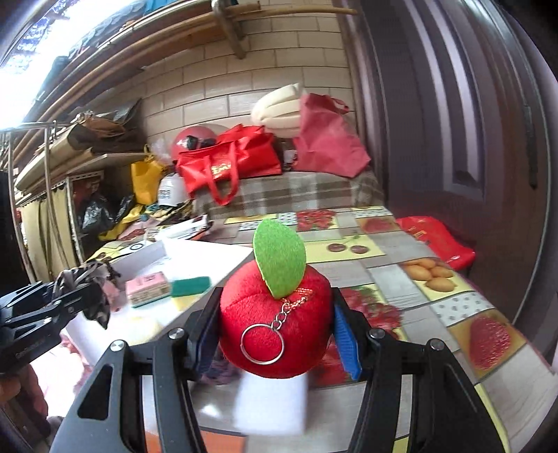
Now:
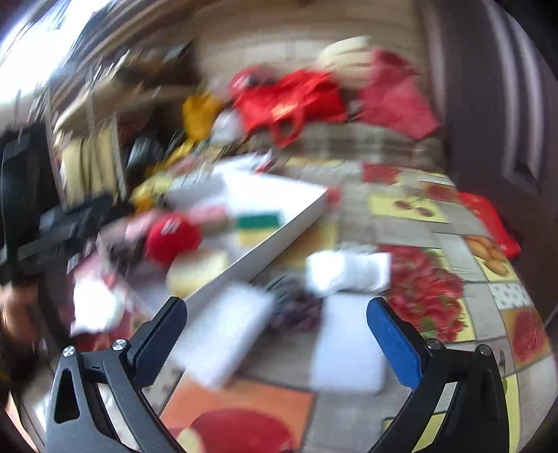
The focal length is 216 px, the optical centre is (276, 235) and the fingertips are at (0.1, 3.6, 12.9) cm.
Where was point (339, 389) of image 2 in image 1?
[265, 432]
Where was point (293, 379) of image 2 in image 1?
[224, 424]
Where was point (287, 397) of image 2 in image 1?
[221, 440]
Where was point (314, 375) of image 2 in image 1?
[241, 420]
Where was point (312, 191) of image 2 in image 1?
[239, 251]
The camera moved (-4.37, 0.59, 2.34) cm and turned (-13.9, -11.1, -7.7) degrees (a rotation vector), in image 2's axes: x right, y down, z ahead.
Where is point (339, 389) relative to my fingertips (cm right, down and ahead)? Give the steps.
Match in image 1: (265, 432)
Lens distortion: too large to triangulate
Depth ≈ 11.5 cm
Right of the camera ≈ 4.3 cm
Down from the camera ≈ 10.5 cm
Offset = (right, down, depth) - fingertips = (4.3, 10.5, 11.5) - (0.1, 3.6, 12.9) = (4.2, 6.9, -1.4) cm
Between the fingers? no
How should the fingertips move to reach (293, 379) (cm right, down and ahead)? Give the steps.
Match in image 1: (224, 424)
Lens distortion: too large to triangulate
Depth ≈ 13.2 cm
Right of the camera ≈ 1.3 cm
Down from the camera ≈ 10.5 cm
Offset = (right, down, depth) - fingertips = (1.3, 10.5, 13.2) - (0.1, 3.6, 12.9) = (1.2, 6.9, 0.3) cm
Between the fingers? no
